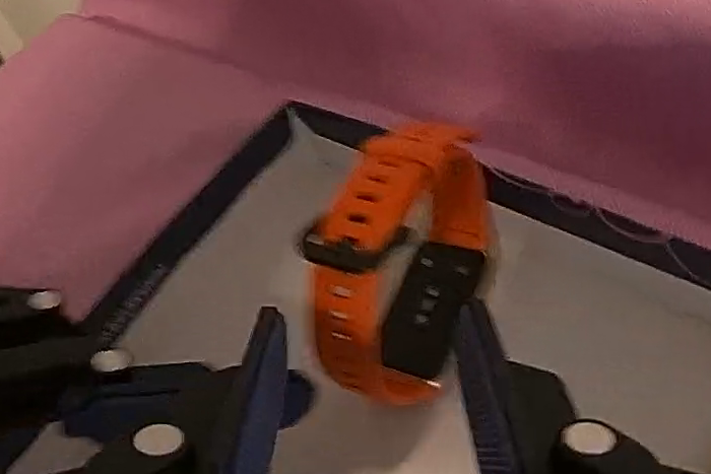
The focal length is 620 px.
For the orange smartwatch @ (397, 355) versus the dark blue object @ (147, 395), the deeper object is the orange smartwatch.
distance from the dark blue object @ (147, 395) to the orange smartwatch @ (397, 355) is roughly 6 centimeters
